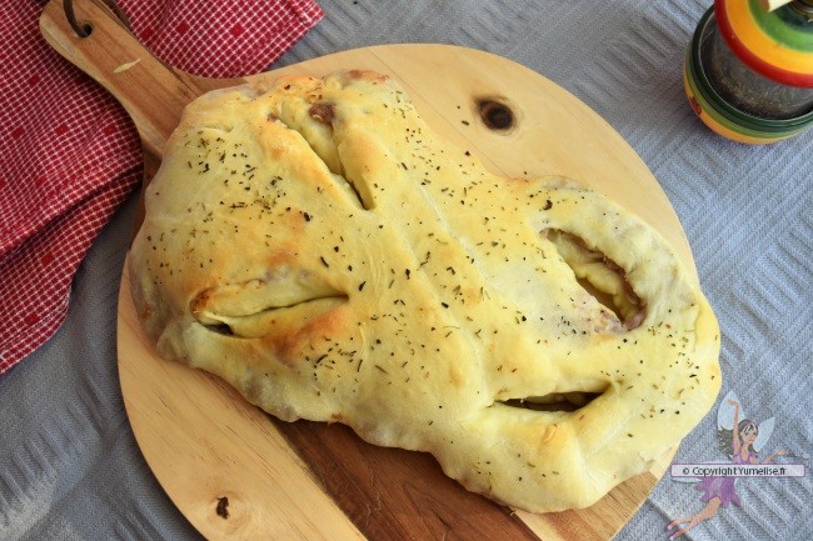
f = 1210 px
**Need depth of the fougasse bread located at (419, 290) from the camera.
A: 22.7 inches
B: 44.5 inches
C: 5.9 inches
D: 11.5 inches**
A: 22.7 inches

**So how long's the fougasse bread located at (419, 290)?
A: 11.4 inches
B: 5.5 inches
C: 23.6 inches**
A: 11.4 inches

